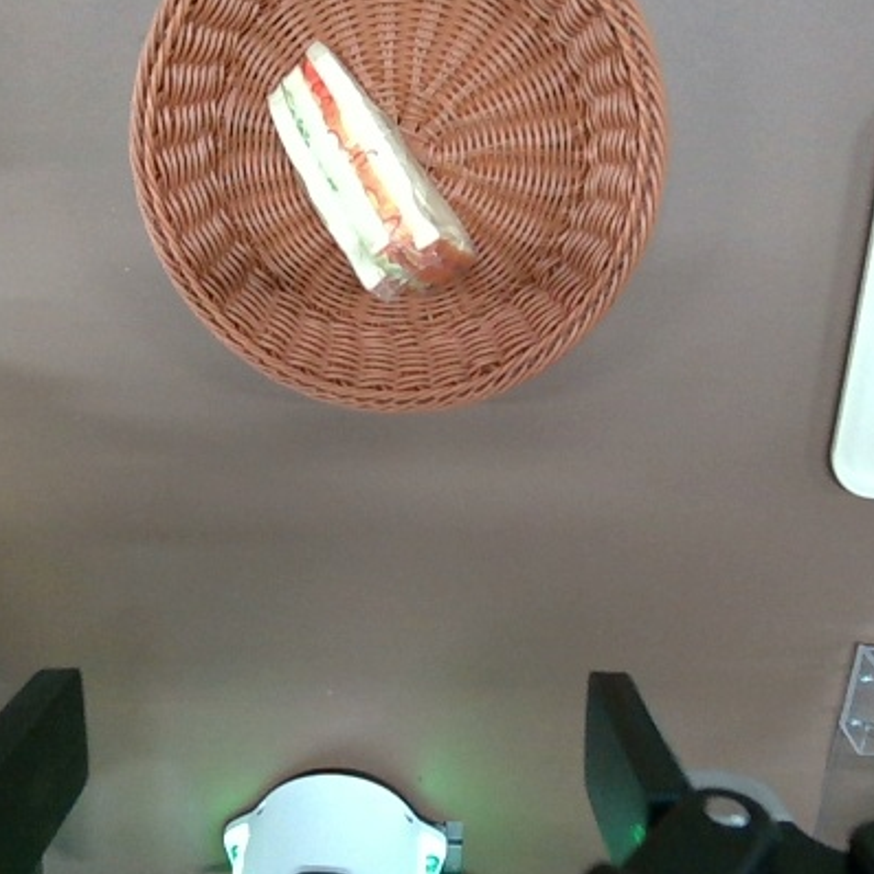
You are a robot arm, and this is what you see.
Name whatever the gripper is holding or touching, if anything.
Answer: Nothing; the gripper is empty.
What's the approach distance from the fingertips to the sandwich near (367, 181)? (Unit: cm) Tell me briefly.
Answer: 28.8 centimeters along the approach axis.
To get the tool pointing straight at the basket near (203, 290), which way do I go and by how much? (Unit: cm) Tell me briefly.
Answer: Jog 10.5 centimeters to the left and 6.5 centimeters up.
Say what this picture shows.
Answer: A wrapped sandwich lies in a round brown wicker basket on a plain greyish-brown surface, with parts of a robot gripper visible along the bottom.
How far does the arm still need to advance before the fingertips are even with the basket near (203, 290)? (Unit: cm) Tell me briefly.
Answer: Roughly 35.6 centimeters.
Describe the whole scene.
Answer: A round, reddish-brown wicker basket sits at the top of the view on a greyish-brown surface, with a wrapped sandwich inside it. Part of a white object with rounded corners shows at the right edge, with a clear plastic-looking item below it. Black gripper parts and a white rounded device with a greenish glow are at the bottom.
